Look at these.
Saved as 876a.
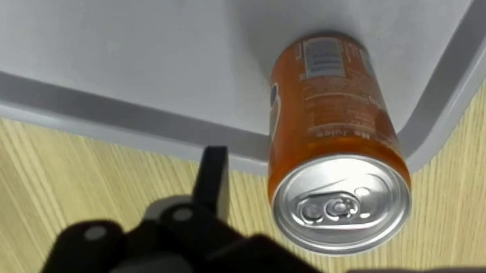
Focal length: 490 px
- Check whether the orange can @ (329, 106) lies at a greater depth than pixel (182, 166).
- No
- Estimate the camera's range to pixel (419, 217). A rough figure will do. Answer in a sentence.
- Seen from the camera, pixel (419, 217) lies at a depth of 0.34 meters.
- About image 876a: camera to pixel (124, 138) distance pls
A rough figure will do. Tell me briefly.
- The camera is separated from pixel (124, 138) by 0.29 meters.
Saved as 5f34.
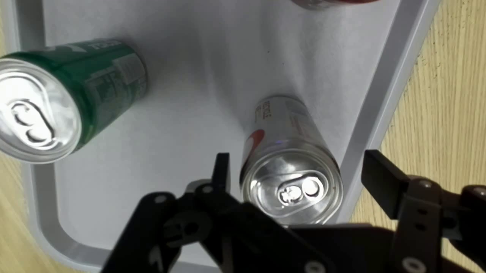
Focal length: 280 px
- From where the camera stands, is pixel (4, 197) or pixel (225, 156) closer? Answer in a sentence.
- Between pixel (4, 197) and pixel (225, 156), the one closer to the camera is pixel (225, 156).
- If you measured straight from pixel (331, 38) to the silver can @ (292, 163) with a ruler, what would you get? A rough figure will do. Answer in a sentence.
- distance from pixel (331, 38) to the silver can @ (292, 163) is roughly 0.12 meters
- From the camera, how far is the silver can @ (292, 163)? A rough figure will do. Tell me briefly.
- The silver can @ (292, 163) sits 0.14 meters from the camera.
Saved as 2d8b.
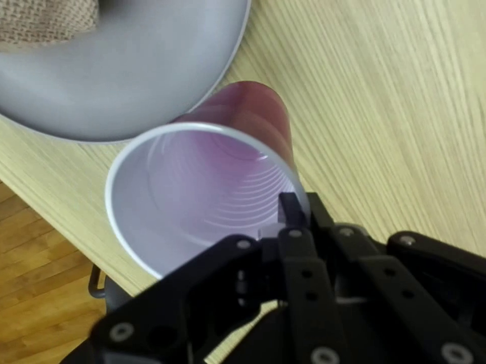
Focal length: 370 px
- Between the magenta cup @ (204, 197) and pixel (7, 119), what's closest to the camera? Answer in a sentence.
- Of the magenta cup @ (204, 197) and pixel (7, 119), the lower depth value goes to the magenta cup @ (204, 197).
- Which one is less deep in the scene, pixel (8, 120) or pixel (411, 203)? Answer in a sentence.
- Comparing how far pixel (8, 120) and pixel (411, 203) are from the camera, the nearer is pixel (8, 120).
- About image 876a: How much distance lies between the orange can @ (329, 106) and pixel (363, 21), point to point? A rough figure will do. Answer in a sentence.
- The estimated distance from pixel (363, 21) to the orange can @ (329, 106) is 0.08 meters.
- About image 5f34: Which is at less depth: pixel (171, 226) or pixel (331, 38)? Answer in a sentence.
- Between pixel (171, 226) and pixel (331, 38), the one more in the foreground is pixel (171, 226).
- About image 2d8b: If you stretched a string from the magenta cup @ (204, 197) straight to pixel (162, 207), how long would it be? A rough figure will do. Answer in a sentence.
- The vector from the magenta cup @ (204, 197) to pixel (162, 207) has a length of 0.03 meters.
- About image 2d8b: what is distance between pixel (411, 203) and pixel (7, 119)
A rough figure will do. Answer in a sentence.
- A straight line from pixel (411, 203) to pixel (7, 119) would be 0.38 meters long.
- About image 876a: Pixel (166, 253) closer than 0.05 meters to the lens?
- No
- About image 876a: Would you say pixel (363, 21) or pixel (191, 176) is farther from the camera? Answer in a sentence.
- In terms of distance to the camera, between pixel (363, 21) and pixel (191, 176) the larger belongs to pixel (191, 176).
